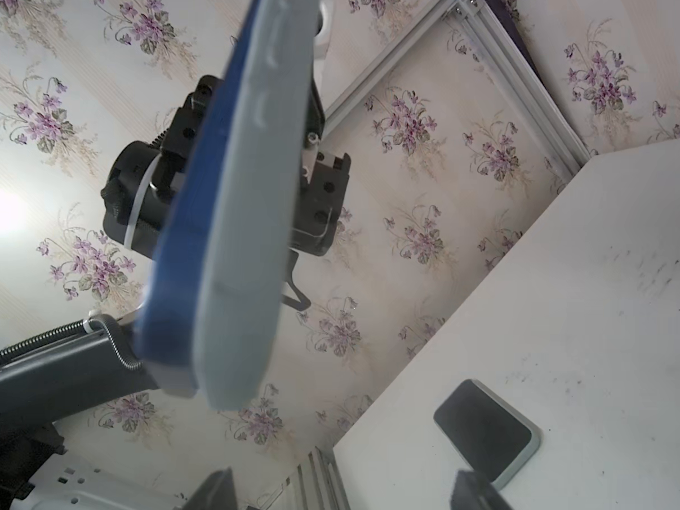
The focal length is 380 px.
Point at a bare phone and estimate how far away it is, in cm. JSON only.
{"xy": [496, 439], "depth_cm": 41.9}
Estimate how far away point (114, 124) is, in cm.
61.4
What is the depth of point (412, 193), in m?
0.727
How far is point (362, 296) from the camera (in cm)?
72.5
